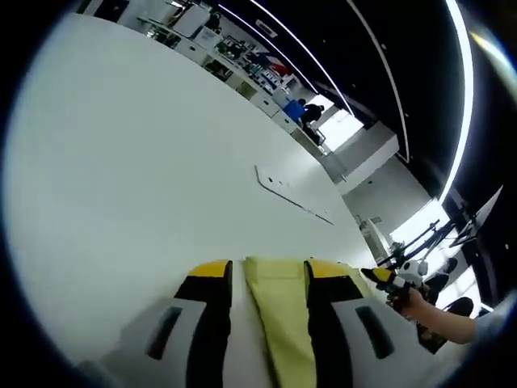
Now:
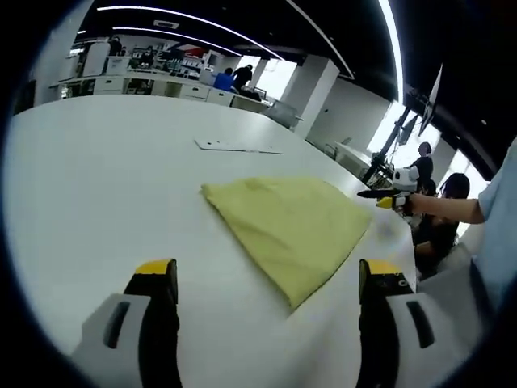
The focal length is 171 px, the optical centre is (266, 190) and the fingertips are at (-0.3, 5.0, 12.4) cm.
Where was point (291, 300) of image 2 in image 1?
out of view
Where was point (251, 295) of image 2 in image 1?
out of view
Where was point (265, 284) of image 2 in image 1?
out of view
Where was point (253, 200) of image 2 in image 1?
[296, 298]
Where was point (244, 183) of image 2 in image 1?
[293, 267]
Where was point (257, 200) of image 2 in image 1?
[298, 300]
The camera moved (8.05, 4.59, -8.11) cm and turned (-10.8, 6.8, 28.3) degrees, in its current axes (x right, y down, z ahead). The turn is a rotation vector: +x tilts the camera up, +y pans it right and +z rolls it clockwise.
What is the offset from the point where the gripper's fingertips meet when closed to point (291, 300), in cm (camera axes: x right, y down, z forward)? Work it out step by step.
In image 1: out of view, so can't triangulate
Depth by eye ≈ 15.2 cm
Right of the camera ≈ 2.7 cm
Down from the camera ≈ 11.7 cm
Offset = (right, down, depth) - fingertips = (2.7, 11.7, 15.2) - (-0.3, 5.0, 12.4) = (3.0, 6.7, 2.8) cm
Between the fingers? no
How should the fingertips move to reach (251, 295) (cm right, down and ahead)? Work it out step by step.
In image 1: out of view, so can't triangulate
Depth by eye ≈ 14.6 cm
Right of the camera ≈ -1.5 cm
Down from the camera ≈ 10.4 cm
Offset = (right, down, depth) - fingertips = (-1.5, 10.4, 14.6) - (-0.3, 5.0, 12.4) = (-1.2, 5.4, 2.2) cm
Between the fingers? no
